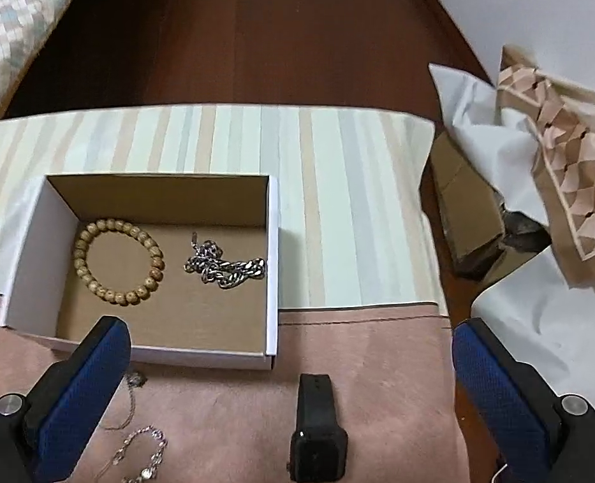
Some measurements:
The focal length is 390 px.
Q1. Say how much deeper the surface at column 263, row 68 sits than the surface at column 490, row 113. Answer in a sentence.
A1. The depth of the surface at column 263, row 68 exceeds that of the surface at column 490, row 113 by 312 millimetres.

Q2. What distance is the surface at column 288, row 340 from the camera at? Answer in a sentence.
A2. The surface at column 288, row 340 sits 276 millimetres from the camera.

Q3. distance from camera to the surface at column 480, row 294? Answer in a sentence.
A3. From the lens, the surface at column 480, row 294 is about 676 millimetres away.

Q4. How far off is the surface at column 327, row 144 from whoever took this picture? Answer in a sentence.
A4. Along the camera's viewing axis, the surface at column 327, row 144 is 356 millimetres out.

Q5. I want to know how far the surface at column 252, row 124 is from the camera. Answer in a sentence.
A5. Measured from the camera, the surface at column 252, row 124 is 360 millimetres away.

Q6. Tell me the distance from the viewpoint to the surface at column 535, row 321. Answer in a sentence.
A6. The depth of the surface at column 535, row 321 is 582 millimetres.

Q7. Give an estimate of the distance between the surface at column 480, row 294 and the surface at column 490, row 113. Answer in a sentence.
A7. Measured point to point, the surface at column 480, row 294 and the surface at column 490, row 113 are 370 millimetres apart.

Q8. what's the real distance the surface at column 327, row 144 to the surface at column 288, row 340
Reply in plain English.
A8. Straight-line distance, the surface at column 327, row 144 to the surface at column 288, row 340: 182 millimetres.

